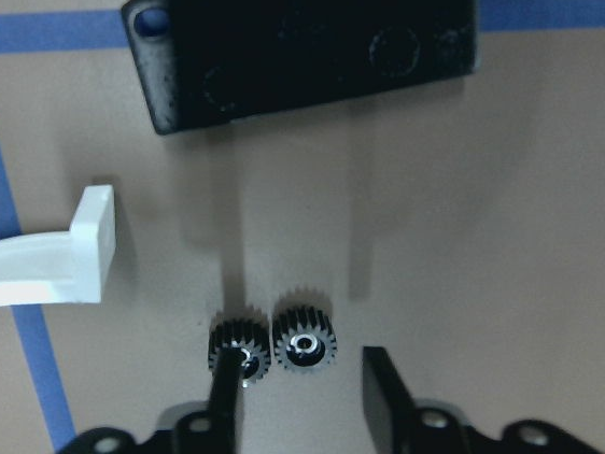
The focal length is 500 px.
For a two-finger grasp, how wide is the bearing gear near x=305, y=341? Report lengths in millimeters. Looks like 21 mm.
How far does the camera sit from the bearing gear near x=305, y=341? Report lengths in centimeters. Somewhere near 17.7 cm.
